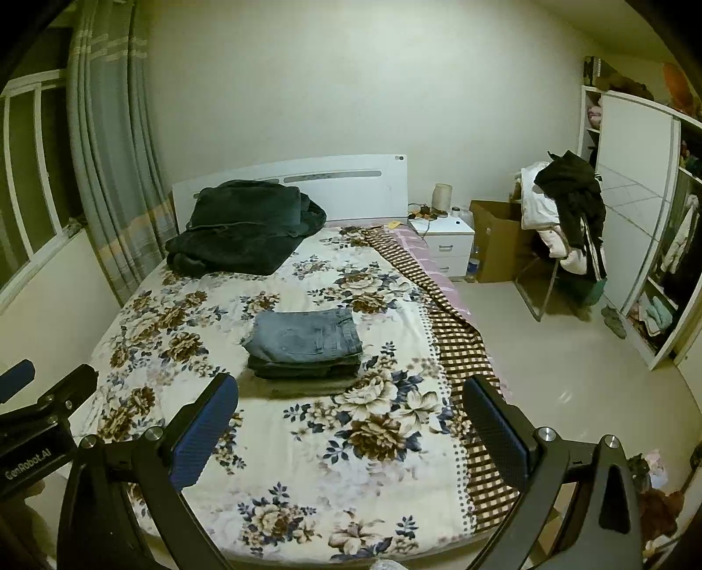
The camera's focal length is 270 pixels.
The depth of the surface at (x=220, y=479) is 60 cm.
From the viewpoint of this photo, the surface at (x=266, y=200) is 166 cm away.
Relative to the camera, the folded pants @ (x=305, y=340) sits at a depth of 81 cm.
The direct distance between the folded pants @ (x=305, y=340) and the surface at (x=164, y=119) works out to 221 cm.
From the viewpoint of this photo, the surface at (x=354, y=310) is 119 cm away.
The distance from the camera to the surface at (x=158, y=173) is 166 cm.
